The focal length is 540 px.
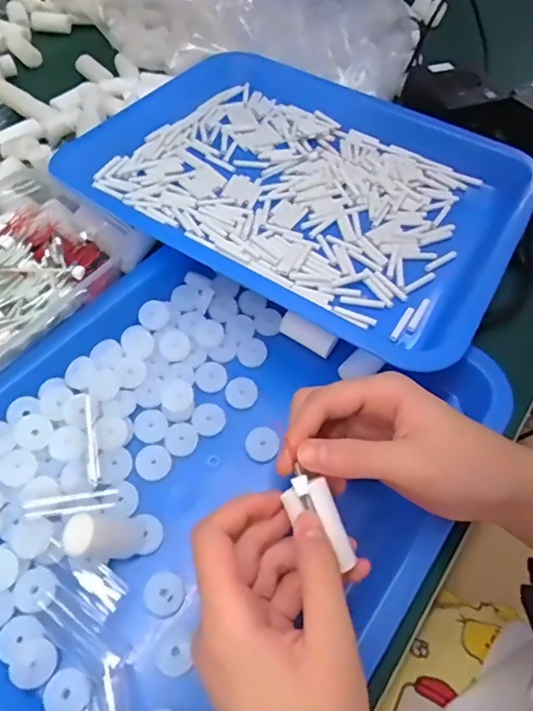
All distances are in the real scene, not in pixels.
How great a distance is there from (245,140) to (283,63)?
0.107m

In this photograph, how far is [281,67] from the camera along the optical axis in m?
0.508

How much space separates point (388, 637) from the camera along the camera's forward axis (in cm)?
27.5

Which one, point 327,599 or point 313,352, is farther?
point 313,352

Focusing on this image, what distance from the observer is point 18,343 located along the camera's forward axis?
0.335 metres

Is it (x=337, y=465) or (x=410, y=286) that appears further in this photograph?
(x=410, y=286)

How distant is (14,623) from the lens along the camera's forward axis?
287mm

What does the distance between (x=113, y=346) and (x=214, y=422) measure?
0.086 m

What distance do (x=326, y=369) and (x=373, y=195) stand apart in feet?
0.522

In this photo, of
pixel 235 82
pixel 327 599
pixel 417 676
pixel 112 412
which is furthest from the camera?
pixel 235 82

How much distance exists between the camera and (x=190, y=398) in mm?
351

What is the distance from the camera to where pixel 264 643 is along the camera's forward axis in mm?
219

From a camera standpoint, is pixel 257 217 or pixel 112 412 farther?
pixel 257 217

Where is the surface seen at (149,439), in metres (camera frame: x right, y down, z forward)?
(-0.073, 0.052, 0.342)

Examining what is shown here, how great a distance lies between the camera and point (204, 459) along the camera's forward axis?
343mm

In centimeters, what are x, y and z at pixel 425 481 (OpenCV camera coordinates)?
(7.6, 5.9, 26.3)

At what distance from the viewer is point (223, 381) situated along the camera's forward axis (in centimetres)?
36.9

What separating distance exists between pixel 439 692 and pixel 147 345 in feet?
1.092

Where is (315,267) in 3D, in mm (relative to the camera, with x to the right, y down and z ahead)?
(36, -64, 386)

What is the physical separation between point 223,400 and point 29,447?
12.1cm

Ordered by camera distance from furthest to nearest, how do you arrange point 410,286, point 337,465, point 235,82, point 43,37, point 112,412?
point 43,37 > point 235,82 > point 410,286 > point 112,412 > point 337,465

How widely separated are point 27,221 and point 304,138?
24.8 cm

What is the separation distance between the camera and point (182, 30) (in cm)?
55.7
